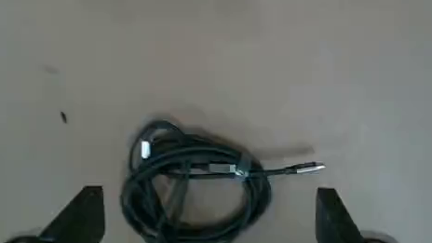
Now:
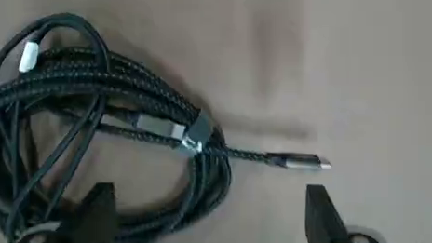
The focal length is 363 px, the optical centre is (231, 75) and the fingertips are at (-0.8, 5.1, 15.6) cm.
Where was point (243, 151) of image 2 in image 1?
[272, 170]
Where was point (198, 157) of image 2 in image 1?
[248, 180]
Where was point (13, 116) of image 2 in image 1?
[145, 183]
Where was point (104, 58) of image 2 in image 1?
[183, 139]
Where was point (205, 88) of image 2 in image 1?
[241, 139]
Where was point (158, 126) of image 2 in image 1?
[221, 168]
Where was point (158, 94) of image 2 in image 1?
[216, 151]
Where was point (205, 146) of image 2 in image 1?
[249, 172]
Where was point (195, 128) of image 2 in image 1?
[241, 164]
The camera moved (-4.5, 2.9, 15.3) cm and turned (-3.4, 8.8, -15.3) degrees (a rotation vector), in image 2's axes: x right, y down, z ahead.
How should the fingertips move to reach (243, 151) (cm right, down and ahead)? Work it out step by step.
Same point in image 1: (272, 170)
Lens distortion: small
Corrected for the turn = (272, 170) rotated by (3.4, -8.8, 15.3) degrees = (193, 147)
Shift in x = 193 − 243 = -50 px
Pixels from centre = 193 − 231 = -38 px
Depth = (focal length × move right − pixels from centre × move ahead) / shift = (363 × (-4.5) − (-38) × 15.3) / (-50) = (-1633.5 − (-581.4)) / (-50) = -1052.1 / (-50) = 21.0 cm
Right of the camera = (x − centre x) × depth / focal length = (243 − 231) × 21.0 / 363 = 0.7 cm
Down from the camera = (y − centre y) × depth / focal length = (151 − 75) × 21.0 / 363 = 4.4 cm
From the fingertips = (right, down, depth) − fingertips = (0.7, 4.4, 21.0) − (-0.8, 5.1, 15.6) = (1.5, -0.7, 5.4) cm
Between the fingers? no
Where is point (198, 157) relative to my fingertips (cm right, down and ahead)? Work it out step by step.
Same point in image 1: (248, 180)
Lens distortion: small
Corrected for the turn = (248, 180) rotated by (3.4, -8.8, 15.3) degrees = (167, 152)
Shift in x = 167 − 198 = -31 px
Pixels from centre = 167 − 231 = -64 px
Depth = (focal length × move right − pixels from centre × move ahead) / shift = (363 × (-4.5) − (-64) × 15.3) / (-31) = (-1633.5 − (-979.2)) / (-31) = -654.3 / (-31) = 21.1 cm
Right of the camera = (x − centre x) × depth / focal length = (198 − 231) × 21.1 / 363 = -1.9 cm
Down from the camera = (y − centre y) × depth / focal length = (157 − 75) × 21.1 / 363 = 4.8 cm
From the fingertips = (right, down, depth) − fingertips = (-1.9, 4.8, 21.1) − (-0.8, 5.1, 15.6) = (-1.1, -0.3, 5.5) cm
Between the fingers? no
